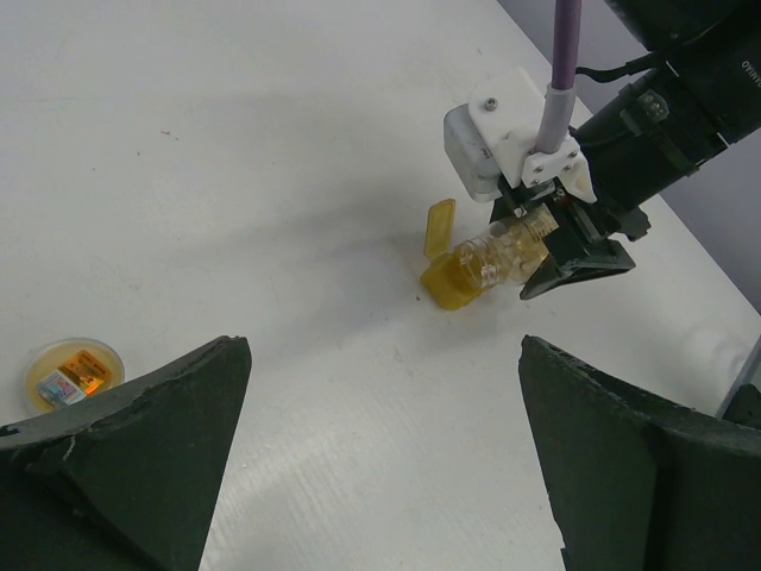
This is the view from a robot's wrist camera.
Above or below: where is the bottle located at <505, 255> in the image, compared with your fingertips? above
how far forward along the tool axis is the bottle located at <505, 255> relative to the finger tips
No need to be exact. approx. 0.15 m
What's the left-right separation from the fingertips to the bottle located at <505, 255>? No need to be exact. right 0.09 m
